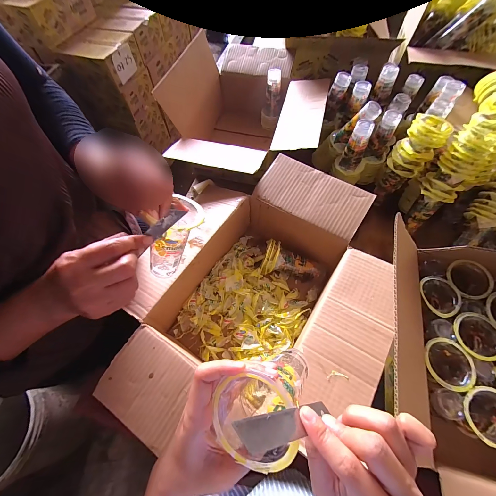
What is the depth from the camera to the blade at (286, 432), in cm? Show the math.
Edge pixels: (239, 438), (329, 413)
Actual size across the view ≈ 6.3 cm
Size in the image = √((329 − 239)² + (438 − 413)²) = 93 px
Focal length ≈ 250 px
Distance from the camera = focal length × actual size ÷ size in the image = 250 × 6.3 ÷ 93 = 16.9 cm
